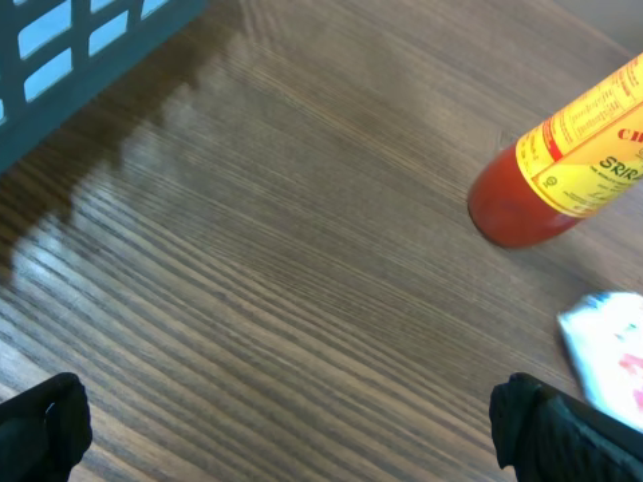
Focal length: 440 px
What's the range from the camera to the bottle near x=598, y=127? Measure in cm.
21.7 centimetres
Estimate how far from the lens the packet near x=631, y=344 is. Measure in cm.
25.0 centimetres
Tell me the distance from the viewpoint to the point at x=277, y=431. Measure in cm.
18.5 centimetres
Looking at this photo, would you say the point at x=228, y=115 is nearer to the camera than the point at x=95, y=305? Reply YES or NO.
NO
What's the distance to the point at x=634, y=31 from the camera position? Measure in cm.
52.8 centimetres
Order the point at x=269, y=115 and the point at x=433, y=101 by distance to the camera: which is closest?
the point at x=269, y=115
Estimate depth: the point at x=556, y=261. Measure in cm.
30.5 centimetres
